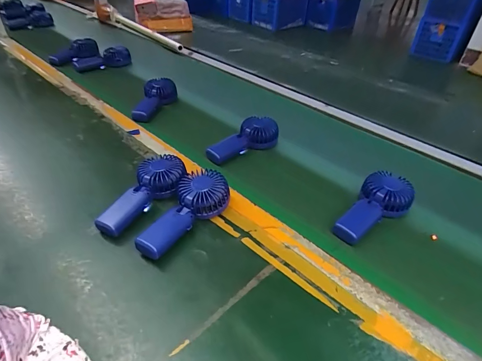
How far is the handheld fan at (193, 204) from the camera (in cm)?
50.8
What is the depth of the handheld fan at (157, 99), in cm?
82.8
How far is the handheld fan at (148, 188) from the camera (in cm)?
53.8
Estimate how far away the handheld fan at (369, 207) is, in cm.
53.9
